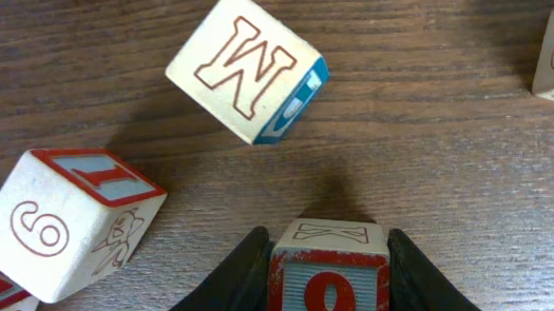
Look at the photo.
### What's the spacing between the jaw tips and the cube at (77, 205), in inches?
roughly 2.6 inches

